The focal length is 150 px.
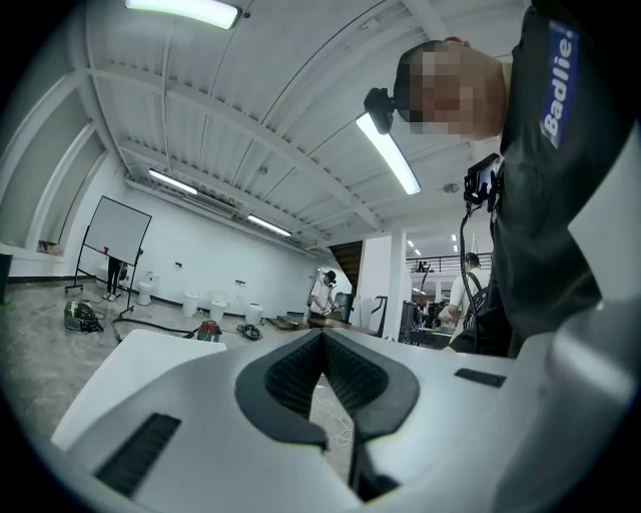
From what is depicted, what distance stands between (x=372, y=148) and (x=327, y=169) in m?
0.75

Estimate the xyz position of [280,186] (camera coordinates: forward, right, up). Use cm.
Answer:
(269.8, -78.2, 135.0)

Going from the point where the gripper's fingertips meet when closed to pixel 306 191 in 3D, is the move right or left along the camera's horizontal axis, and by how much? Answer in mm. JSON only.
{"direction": "left", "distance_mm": 288}

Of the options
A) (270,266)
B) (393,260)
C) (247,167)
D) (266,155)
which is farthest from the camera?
(270,266)

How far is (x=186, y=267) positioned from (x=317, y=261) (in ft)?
14.57

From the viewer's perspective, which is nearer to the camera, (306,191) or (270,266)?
(306,191)

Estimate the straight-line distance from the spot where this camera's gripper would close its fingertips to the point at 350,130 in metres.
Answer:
2.03

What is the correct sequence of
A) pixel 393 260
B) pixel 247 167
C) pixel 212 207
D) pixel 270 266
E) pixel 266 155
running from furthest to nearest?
1. pixel 270 266
2. pixel 212 207
3. pixel 393 260
4. pixel 247 167
5. pixel 266 155

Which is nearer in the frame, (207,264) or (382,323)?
(382,323)

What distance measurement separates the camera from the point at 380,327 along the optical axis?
2.93 meters

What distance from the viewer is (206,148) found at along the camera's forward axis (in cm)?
182.7

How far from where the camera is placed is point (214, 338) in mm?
1702

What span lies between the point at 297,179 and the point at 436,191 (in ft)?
7.52

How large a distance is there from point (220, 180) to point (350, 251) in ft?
12.34

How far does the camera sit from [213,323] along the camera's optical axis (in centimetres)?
181.4

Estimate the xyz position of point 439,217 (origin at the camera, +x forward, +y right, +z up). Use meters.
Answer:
(2.282, 2.114, 0.706)

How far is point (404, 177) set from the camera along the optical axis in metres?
1.54

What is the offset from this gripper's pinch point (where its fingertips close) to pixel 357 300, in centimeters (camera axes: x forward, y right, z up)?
(333.5, 82.5, -96.4)

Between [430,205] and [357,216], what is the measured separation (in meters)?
1.50

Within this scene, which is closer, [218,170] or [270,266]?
[218,170]

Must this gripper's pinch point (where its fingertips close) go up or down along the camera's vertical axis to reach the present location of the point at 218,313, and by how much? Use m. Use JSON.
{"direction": "down", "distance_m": 1.362}

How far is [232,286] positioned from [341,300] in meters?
3.34

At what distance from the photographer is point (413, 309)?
137.01 inches

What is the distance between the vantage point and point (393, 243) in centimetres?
287.6

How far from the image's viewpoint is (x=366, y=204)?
264.3 centimetres

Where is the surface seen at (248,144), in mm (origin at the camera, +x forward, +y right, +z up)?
(1784, -1062, 1642)

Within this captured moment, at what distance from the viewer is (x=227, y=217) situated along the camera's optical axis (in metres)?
3.76
